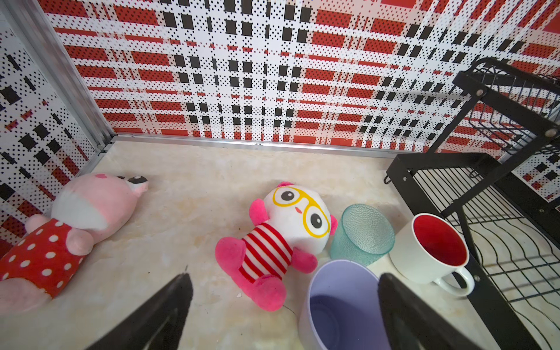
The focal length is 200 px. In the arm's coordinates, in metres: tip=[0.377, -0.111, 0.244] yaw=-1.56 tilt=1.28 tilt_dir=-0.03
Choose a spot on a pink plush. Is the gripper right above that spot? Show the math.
Pink plush: pixel (76, 218)
Going straight down, the gripper lands: below the picture
Offset right in the picture ≈ -0.264 m
Offset up in the picture ≈ 0.119 m
Picture right, in the arm's axes = (cos(yaw), sin(yaw)) = (cos(-1.56), sin(-1.56)) = (0.011, -1.000)
Picture up, in the arm's axes = (-sin(yaw), cos(yaw)) = (1.000, 0.011)
Move = offset right * picture right + offset up * picture up = -0.264 * (0.011, -1.000) + 0.119 * (1.000, 0.011) = (0.116, 0.265) m
Target = tip + move = (0.377, -0.111) + (0.116, 0.265) = (0.493, 0.154) m
Length of the move = sqrt(0.116^2 + 0.265^2) = 0.289 m
Lined up (within 0.02 m)? 0.289 >= 0.02, so no
